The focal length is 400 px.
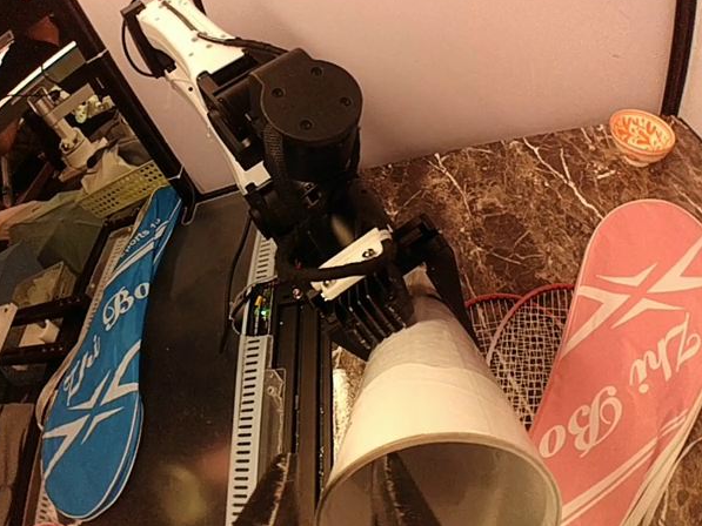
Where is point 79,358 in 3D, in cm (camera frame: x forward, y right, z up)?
(54.7, -44.7, -15.8)

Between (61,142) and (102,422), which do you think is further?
(61,142)

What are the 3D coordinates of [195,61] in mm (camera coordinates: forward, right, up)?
(292, -129, 170)

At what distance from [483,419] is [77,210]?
233.2 centimetres

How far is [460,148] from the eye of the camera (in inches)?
28.61

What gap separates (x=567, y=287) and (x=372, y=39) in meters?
0.457

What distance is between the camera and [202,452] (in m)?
0.439

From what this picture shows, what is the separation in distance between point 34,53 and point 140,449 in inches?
28.53

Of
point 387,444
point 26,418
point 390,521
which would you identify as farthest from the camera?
point 26,418

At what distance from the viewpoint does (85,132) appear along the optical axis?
989mm

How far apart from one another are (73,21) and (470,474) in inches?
29.09

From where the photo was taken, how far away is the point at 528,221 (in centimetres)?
53.3

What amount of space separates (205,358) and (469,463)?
476 mm

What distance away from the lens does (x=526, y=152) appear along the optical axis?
62.2cm

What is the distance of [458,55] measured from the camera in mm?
585

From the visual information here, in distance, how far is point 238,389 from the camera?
0.485 metres

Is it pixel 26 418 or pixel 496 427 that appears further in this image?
pixel 26 418

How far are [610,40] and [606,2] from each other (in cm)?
7.5

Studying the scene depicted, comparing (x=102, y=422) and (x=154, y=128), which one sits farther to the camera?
(x=154, y=128)

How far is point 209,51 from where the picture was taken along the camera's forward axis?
29.6cm

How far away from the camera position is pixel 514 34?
0.554 m

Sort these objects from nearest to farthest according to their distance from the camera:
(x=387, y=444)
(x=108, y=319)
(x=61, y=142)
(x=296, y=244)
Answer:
1. (x=387, y=444)
2. (x=296, y=244)
3. (x=108, y=319)
4. (x=61, y=142)

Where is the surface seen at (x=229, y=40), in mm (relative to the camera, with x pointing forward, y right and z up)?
(297, -101, 190)
